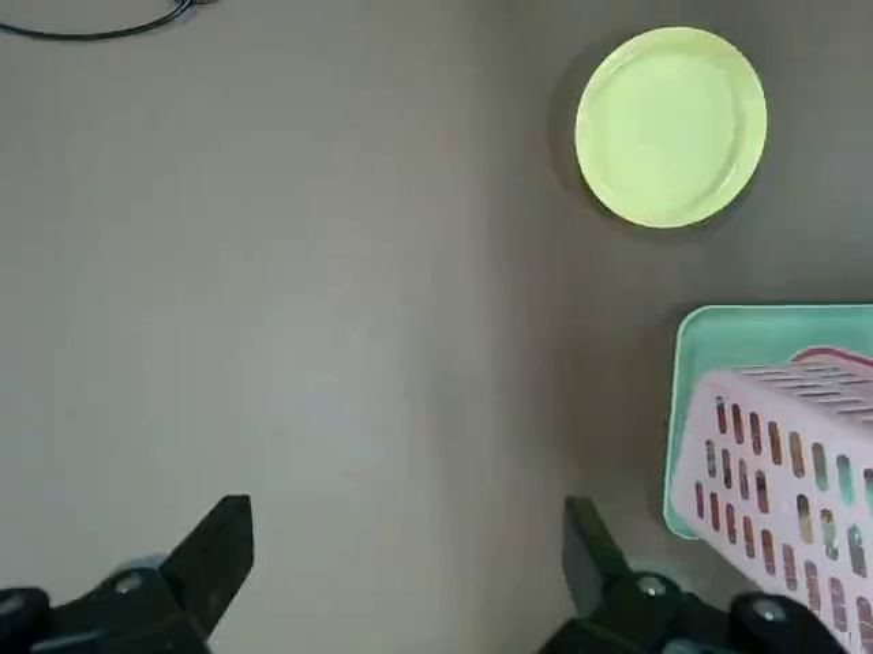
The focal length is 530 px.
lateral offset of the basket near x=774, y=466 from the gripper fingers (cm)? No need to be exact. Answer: About 24 cm to the right.
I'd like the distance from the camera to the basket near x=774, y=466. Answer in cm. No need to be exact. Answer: Maybe 36 cm.
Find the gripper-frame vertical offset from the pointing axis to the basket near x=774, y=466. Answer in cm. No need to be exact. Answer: Shift 7 cm down.
